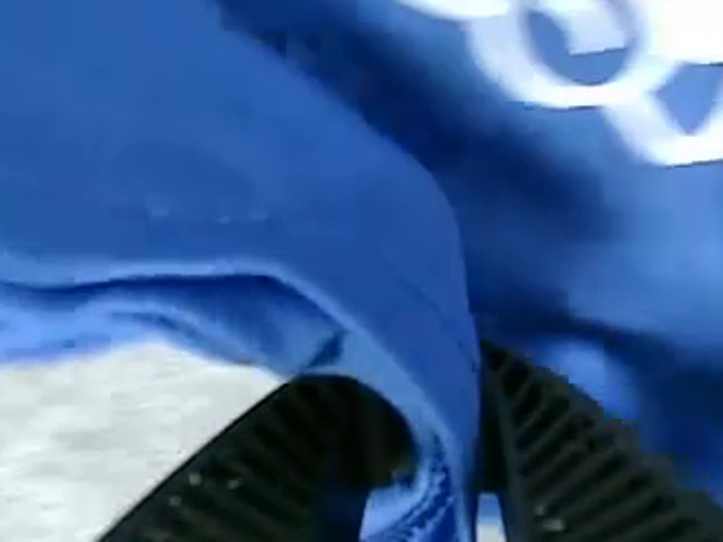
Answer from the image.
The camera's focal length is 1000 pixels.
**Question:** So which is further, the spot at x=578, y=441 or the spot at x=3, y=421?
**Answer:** The spot at x=3, y=421

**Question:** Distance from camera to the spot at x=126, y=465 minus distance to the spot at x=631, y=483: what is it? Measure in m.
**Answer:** About 0.121 m

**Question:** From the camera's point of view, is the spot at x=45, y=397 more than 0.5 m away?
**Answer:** Nope

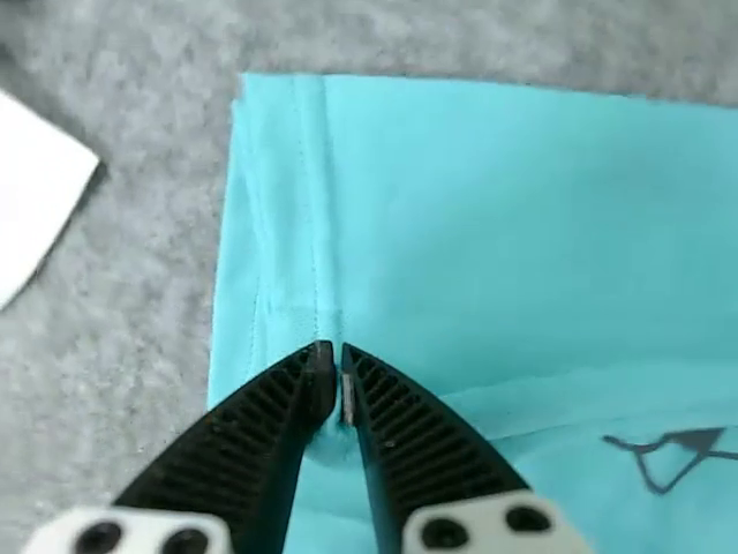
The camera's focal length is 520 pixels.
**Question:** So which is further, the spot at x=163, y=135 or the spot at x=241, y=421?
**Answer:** The spot at x=163, y=135

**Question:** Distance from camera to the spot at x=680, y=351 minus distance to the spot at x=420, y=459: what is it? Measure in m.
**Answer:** About 0.058 m

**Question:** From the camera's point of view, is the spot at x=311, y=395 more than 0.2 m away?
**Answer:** Nope

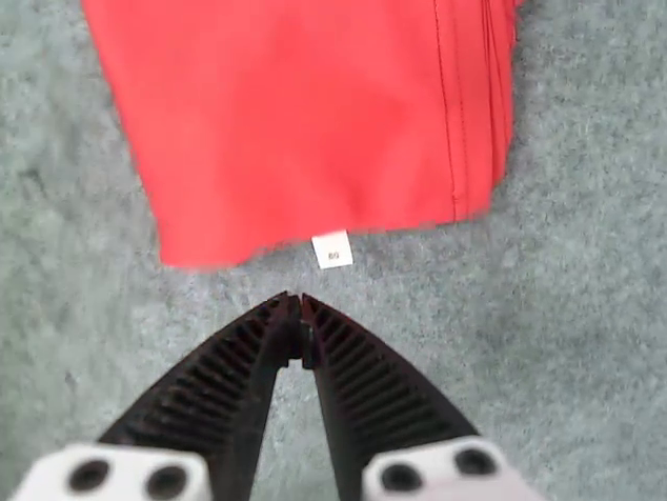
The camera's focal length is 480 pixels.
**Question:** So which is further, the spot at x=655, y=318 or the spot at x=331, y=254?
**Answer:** The spot at x=655, y=318

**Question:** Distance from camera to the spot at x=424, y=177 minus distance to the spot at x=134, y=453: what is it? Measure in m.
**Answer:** About 0.127 m

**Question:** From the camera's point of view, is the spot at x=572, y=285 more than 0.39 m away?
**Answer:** Nope

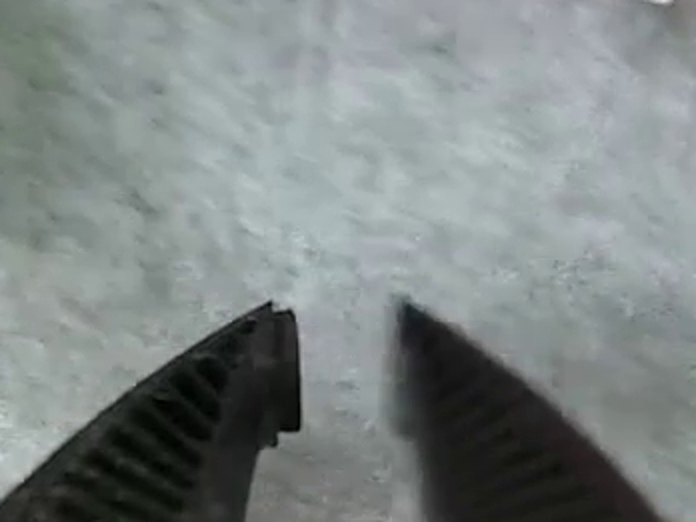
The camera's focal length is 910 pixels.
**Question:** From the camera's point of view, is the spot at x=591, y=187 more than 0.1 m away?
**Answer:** Yep

